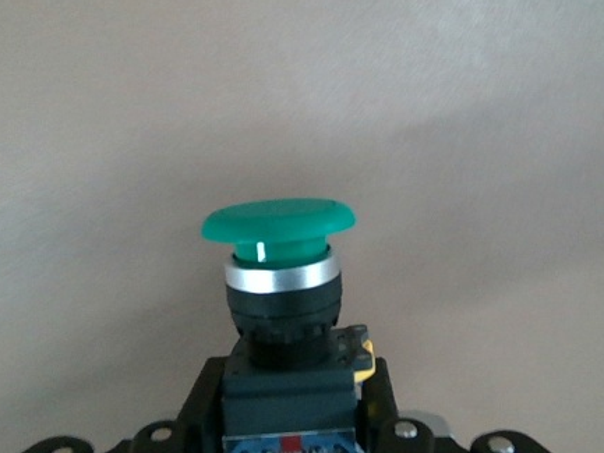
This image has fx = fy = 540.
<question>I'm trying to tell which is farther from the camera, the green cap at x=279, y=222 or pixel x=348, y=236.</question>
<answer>Pixel x=348, y=236</answer>
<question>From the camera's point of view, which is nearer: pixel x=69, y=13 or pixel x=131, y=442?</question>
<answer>Pixel x=131, y=442</answer>
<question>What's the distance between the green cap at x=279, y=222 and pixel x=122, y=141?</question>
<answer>Approximately 12.9 cm</answer>
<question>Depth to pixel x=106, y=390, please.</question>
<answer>Approximately 25.5 cm</answer>
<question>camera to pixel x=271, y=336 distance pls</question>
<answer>Approximately 13.0 cm</answer>
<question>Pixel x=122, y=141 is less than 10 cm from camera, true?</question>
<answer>Nope</answer>
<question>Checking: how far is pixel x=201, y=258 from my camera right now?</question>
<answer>Approximately 23.9 cm</answer>
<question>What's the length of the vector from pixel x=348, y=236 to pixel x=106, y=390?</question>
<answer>Approximately 13.1 cm</answer>
